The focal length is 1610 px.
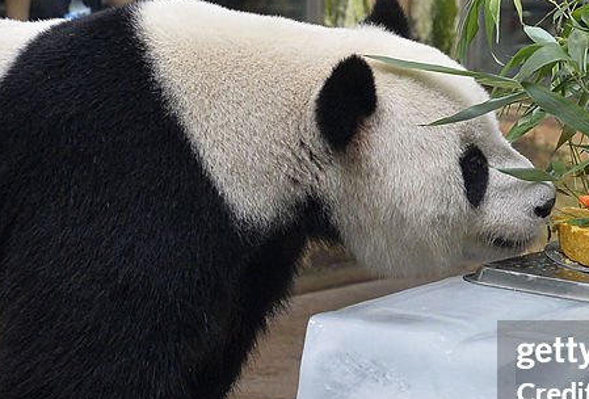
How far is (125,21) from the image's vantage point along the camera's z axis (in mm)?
3682

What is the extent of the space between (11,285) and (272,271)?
0.61 metres

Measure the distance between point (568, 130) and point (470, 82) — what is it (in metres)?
0.34

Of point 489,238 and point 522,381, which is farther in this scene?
point 489,238

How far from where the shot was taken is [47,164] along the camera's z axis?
3546 mm

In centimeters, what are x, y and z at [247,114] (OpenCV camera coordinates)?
(-10, -18, 354)

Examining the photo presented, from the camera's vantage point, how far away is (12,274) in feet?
11.6

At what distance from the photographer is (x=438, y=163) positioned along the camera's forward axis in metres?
3.58

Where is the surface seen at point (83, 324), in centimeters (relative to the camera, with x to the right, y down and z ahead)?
(-45, 26, 343)

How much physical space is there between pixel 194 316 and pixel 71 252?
0.30 m

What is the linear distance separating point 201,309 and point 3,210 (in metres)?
0.51

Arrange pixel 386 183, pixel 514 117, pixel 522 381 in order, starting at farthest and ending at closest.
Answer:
pixel 514 117, pixel 386 183, pixel 522 381

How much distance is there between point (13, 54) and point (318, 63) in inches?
28.6

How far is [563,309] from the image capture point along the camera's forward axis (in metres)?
3.21

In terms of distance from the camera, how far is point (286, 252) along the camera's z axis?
3738 millimetres

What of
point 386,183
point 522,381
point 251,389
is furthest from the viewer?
point 251,389

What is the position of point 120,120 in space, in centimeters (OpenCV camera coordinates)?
(-38, -17, 352)

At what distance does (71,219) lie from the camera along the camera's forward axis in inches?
137

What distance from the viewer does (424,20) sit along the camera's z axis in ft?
25.9

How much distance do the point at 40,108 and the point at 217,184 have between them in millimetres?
447

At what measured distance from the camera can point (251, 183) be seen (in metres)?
3.51

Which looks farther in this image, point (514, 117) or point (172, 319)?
point (514, 117)
